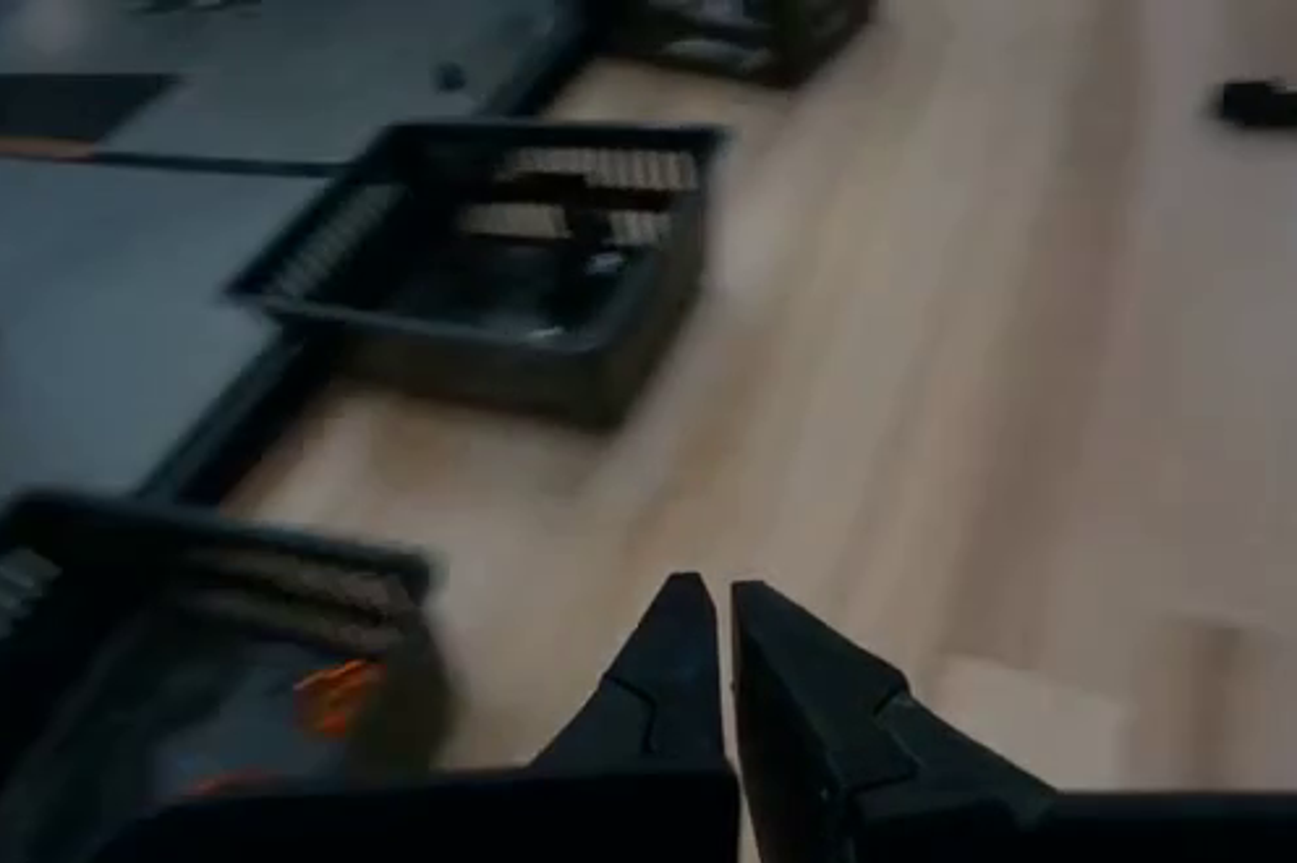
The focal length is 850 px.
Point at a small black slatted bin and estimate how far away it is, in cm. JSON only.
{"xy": [490, 260], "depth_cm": 35.6}
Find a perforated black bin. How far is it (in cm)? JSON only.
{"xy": [759, 40], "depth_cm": 37.9}
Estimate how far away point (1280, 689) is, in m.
0.19
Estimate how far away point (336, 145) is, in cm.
230.4
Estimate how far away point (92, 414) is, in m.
1.77
